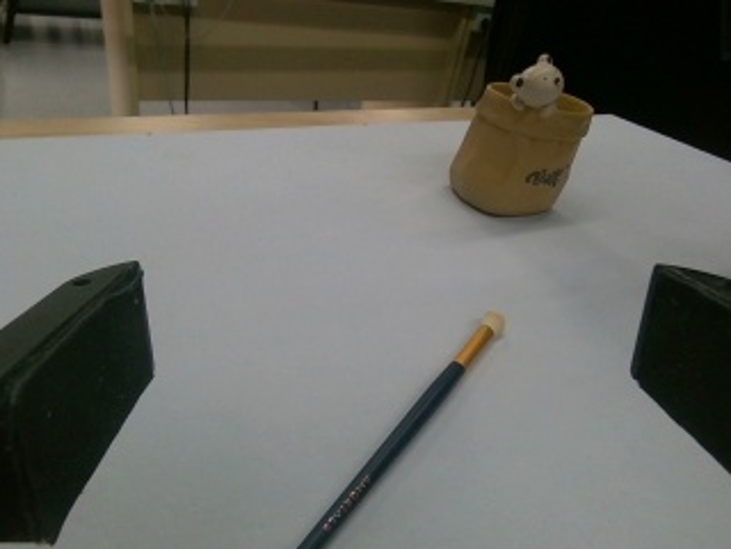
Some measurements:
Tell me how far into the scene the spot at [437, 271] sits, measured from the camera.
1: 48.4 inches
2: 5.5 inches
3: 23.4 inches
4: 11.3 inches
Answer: 4: 11.3 inches
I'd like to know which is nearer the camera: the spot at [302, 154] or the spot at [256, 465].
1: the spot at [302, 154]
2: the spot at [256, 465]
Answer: 2: the spot at [256, 465]
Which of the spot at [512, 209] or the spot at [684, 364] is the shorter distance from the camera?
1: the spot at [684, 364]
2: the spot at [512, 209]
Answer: 1: the spot at [684, 364]
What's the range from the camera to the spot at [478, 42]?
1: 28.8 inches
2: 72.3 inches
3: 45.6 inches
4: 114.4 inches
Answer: 2: 72.3 inches
